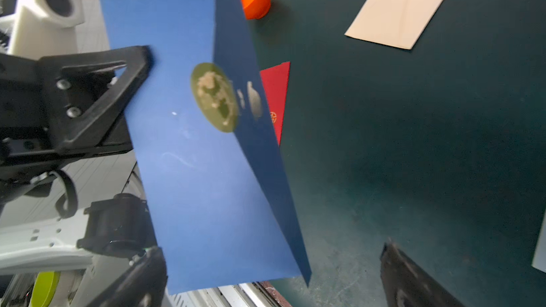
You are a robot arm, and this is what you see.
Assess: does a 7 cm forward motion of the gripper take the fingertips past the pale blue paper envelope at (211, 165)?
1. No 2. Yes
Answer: 2
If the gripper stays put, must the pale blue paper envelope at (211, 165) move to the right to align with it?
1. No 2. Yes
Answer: 2
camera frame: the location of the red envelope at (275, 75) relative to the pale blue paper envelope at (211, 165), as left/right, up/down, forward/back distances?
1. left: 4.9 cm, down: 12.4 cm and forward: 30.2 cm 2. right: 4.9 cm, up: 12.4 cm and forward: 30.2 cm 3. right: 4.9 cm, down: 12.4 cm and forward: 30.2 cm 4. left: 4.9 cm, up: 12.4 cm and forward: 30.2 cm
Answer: 2
